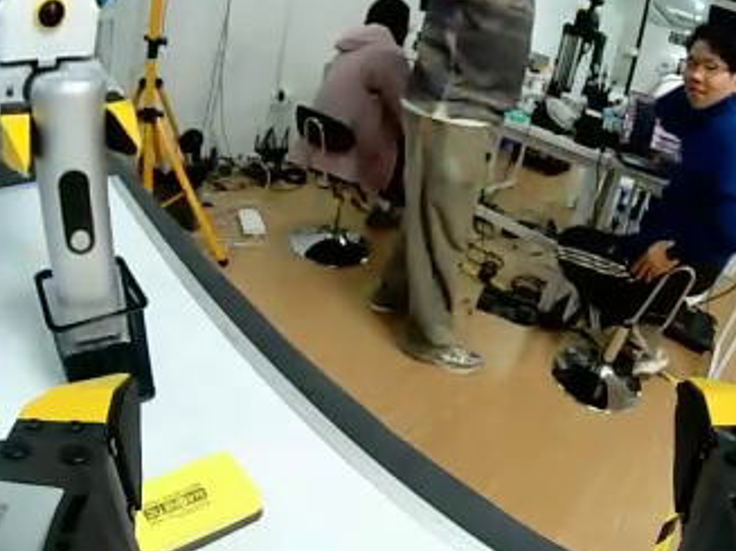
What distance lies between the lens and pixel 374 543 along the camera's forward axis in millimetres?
290

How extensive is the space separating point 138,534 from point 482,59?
126.4 centimetres

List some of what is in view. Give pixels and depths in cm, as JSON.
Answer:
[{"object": "probe", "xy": [77, 194], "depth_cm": 24.9}]

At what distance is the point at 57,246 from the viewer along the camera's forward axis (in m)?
0.26

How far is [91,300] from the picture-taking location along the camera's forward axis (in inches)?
11.41

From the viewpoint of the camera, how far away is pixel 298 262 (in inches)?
82.47

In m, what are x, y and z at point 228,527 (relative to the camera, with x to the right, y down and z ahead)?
(-0.091, 0.166, 0.268)

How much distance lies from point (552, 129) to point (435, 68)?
775 millimetres

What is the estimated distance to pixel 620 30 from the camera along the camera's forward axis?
446.4 centimetres

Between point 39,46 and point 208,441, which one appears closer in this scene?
point 39,46

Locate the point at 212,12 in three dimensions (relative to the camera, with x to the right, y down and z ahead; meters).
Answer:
(-0.923, -1.444, 2.293)

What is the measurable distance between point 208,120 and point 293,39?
77.0 centimetres

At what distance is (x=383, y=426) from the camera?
15.29 inches

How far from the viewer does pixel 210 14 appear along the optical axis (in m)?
2.29

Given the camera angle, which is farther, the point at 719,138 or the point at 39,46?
the point at 719,138

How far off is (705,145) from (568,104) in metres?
0.80

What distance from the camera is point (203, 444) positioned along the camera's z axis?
33.7cm
